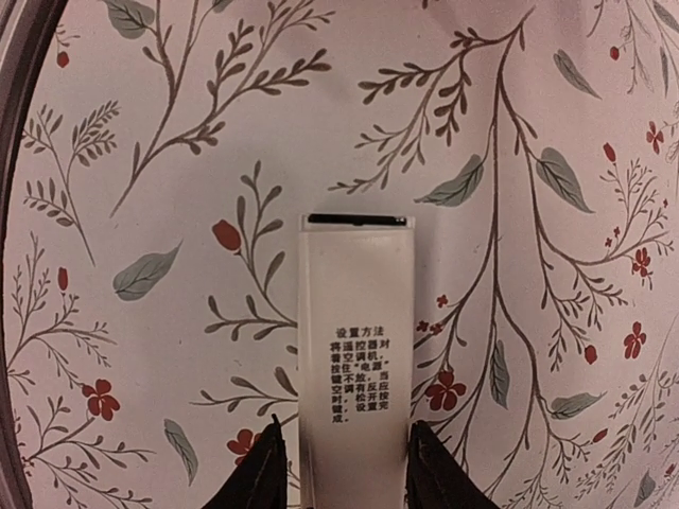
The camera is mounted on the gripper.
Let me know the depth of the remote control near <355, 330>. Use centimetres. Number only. 8.4
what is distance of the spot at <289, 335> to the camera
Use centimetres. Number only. 11.4
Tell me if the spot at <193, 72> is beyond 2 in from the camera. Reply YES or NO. YES.
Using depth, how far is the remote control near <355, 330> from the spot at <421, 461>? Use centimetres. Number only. 3.6
